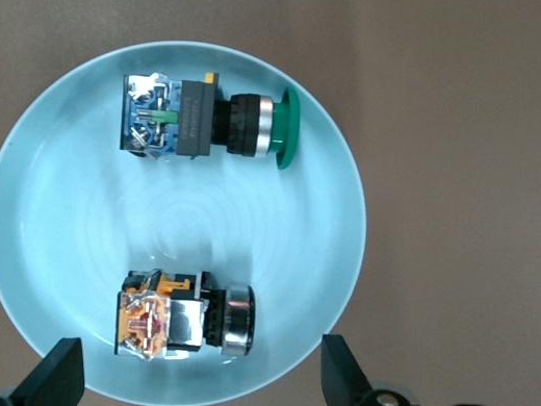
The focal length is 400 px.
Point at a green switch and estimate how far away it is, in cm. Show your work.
Position in the image: (206, 121)
Opposite edges: (123, 109), (298, 125)
Apparent span = sqrt((298 - 123)**2 + (125 - 109)**2) = 176 px
True span ~ 7.7 cm
Depth = focal length * true span / apparent span = 400 * 7.7 / 176 = 17.5 cm
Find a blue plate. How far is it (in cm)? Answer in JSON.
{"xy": [40, 281], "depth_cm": 20.9}
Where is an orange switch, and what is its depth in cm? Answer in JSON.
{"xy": [183, 314], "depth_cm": 19.3}
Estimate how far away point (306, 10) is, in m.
0.201
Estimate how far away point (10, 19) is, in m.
0.190
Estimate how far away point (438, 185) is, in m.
0.224
